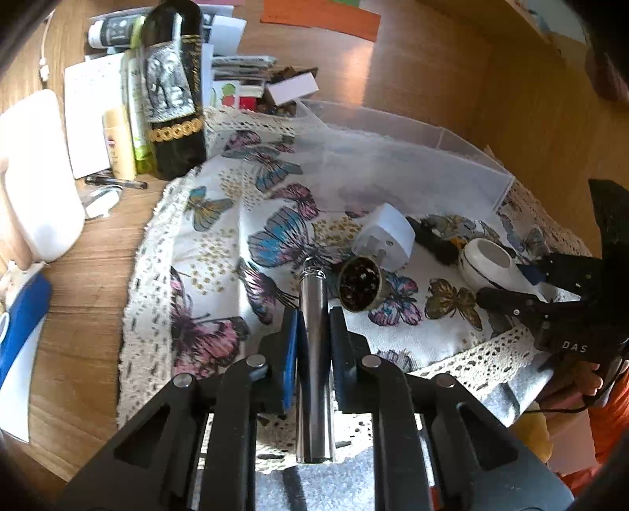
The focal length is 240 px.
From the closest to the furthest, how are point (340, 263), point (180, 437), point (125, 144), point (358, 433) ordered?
point (180, 437)
point (358, 433)
point (340, 263)
point (125, 144)

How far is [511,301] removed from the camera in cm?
13.0

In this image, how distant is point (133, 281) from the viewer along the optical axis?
0.422 ft

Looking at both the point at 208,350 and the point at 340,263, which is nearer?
the point at 208,350

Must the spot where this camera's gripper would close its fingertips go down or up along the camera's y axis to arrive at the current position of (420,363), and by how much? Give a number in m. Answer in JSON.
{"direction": "down", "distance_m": 0.027}

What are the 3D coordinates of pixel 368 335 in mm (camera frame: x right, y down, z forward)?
(30, 46, 129)

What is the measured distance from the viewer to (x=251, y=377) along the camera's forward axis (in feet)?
0.212

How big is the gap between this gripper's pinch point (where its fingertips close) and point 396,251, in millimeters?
69

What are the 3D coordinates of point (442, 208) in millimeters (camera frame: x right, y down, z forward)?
(140, -50, 237)

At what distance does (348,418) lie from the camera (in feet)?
0.305

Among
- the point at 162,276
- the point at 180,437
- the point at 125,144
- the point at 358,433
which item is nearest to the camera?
the point at 180,437

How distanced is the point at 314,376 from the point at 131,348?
10.5cm

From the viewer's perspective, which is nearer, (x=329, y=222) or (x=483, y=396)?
(x=483, y=396)

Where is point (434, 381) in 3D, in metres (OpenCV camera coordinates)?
(0.037, 0.040, 0.062)

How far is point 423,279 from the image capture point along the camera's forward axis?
0.553 ft

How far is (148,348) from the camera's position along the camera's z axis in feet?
0.333

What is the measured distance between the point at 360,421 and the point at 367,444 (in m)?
0.013

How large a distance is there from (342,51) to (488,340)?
1.505 ft

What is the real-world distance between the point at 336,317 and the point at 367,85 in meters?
0.441

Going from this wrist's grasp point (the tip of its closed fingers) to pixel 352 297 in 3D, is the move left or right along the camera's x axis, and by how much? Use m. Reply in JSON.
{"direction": "right", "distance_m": 0.023}

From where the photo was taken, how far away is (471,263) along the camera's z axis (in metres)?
0.159

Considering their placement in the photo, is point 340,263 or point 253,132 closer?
point 340,263

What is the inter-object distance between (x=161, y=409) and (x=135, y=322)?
89 millimetres

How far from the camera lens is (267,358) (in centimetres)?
7.6

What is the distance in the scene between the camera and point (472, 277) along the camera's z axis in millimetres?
160

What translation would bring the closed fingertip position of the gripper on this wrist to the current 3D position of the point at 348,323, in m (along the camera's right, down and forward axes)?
(0.019, 0.005, 0.002)

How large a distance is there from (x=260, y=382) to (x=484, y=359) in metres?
0.144
